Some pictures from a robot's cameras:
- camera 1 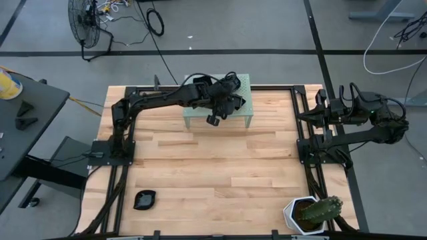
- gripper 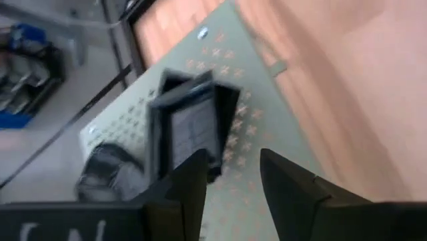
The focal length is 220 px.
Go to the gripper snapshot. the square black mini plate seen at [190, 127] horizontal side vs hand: Left
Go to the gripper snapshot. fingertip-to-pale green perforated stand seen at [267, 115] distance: 43 millimetres
